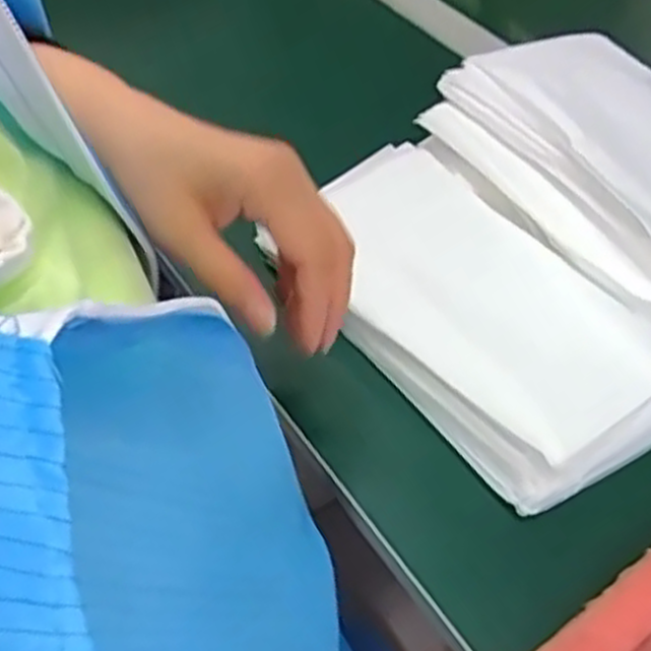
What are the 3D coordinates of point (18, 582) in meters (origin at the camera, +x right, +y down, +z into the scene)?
(-0.055, 0.047, 0.151)

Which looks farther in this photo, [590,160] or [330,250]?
[590,160]

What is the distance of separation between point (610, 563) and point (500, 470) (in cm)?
6.6

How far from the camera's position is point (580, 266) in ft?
1.46

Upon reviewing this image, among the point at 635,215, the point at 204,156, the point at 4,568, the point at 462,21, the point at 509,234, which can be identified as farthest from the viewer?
the point at 462,21

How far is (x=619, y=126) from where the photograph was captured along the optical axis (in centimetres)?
49.2

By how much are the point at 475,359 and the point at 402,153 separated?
0.548 ft

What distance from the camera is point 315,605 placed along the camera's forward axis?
0.960 ft

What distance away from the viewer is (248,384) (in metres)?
0.33

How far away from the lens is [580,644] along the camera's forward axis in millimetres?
308

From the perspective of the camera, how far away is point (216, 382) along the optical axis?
310 millimetres

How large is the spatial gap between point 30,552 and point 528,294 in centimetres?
34.1

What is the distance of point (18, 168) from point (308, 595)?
17.6cm

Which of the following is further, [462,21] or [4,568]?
[462,21]

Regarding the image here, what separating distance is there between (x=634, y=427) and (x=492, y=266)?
12.4 centimetres

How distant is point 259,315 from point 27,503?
207mm

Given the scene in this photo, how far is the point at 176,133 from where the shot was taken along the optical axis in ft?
1.18

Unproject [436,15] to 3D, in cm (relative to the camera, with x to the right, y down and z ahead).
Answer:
(9.4, -25.8, 67.9)

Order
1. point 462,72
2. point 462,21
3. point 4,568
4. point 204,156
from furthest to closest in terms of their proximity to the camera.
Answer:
point 462,21 → point 462,72 → point 204,156 → point 4,568

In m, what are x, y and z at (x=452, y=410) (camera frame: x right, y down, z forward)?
(0.064, 0.043, 0.399)

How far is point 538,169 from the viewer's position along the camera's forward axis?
488 mm

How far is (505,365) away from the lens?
0.41m

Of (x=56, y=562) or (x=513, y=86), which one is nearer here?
(x=56, y=562)
